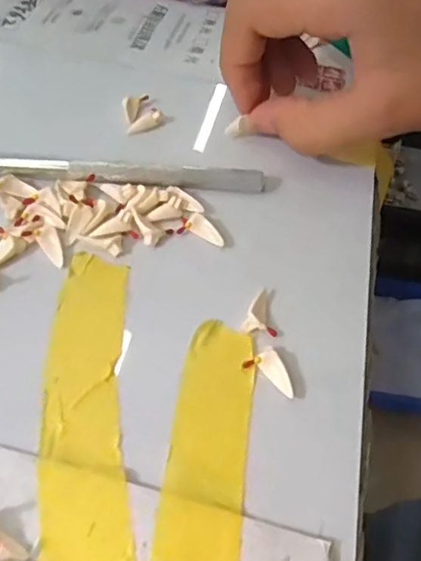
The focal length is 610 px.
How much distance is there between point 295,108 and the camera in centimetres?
21.5

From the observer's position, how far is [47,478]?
0.157 meters

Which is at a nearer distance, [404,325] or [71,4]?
[71,4]

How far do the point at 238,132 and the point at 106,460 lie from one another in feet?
0.443

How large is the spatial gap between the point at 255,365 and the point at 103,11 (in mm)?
206

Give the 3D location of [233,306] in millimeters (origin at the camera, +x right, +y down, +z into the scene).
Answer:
(7, 8, 193)

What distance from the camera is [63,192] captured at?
213mm

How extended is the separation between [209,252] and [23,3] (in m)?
0.181

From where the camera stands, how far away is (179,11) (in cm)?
29.7

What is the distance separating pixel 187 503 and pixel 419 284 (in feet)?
3.338

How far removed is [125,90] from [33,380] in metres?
0.137

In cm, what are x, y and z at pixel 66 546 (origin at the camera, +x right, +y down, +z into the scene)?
(-3.2, 5.8, 14.7)

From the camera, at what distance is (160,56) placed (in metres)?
0.273

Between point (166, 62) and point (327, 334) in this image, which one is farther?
point (166, 62)

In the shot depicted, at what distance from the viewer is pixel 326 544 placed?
151 millimetres

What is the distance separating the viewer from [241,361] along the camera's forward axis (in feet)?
0.590

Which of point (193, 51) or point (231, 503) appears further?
point (193, 51)

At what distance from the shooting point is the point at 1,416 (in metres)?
0.167

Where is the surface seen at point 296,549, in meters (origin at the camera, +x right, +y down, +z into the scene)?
(0.020, 0.062, 0.150)

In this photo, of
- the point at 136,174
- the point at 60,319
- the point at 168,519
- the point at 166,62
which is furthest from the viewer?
the point at 166,62

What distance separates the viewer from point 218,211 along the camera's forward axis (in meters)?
0.216

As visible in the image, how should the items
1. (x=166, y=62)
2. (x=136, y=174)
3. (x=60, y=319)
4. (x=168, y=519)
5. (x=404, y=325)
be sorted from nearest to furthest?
(x=168, y=519) → (x=60, y=319) → (x=136, y=174) → (x=166, y=62) → (x=404, y=325)

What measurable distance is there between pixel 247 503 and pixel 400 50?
0.139m
